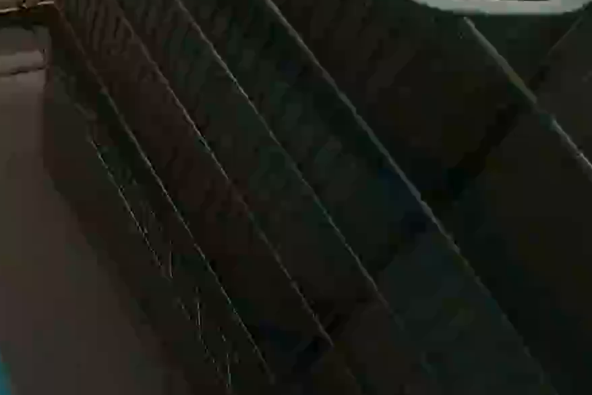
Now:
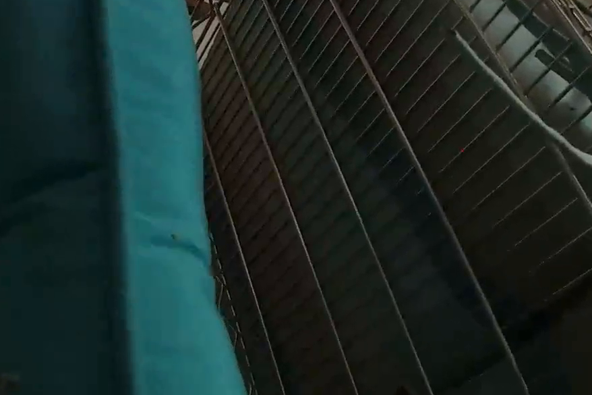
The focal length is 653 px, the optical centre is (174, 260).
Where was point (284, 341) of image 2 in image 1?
[215, 250]
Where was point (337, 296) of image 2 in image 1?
[252, 193]
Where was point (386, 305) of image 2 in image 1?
[300, 192]
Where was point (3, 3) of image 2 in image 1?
out of view
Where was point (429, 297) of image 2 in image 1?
[340, 175]
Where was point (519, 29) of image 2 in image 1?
out of view
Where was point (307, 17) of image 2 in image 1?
out of view
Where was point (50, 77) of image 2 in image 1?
out of view
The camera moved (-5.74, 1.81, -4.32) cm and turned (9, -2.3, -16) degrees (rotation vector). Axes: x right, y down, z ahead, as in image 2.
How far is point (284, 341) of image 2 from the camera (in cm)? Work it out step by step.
In image 1: (215, 250)
Lens distortion: small
Corrected for the turn = (215, 250) rotated by (-9, 2.3, 16) degrees = (229, 368)
Disparity in x = 229 - 284 = -55 px
Pixels from centre = 229 - 174 = 55 px
Depth = (focal length × move right - pixels from centre × move ahead) / disparity = (653 × (-5.74) - 55 × (-4.32)) / (-55) = (-3748.22 - (-237.6)) / (-55) = -3510.62 / (-55) = 63.8 cm
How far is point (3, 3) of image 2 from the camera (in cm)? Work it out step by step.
In image 1: out of view, so can't triangulate
Estimated depth ≈ 17.4 cm
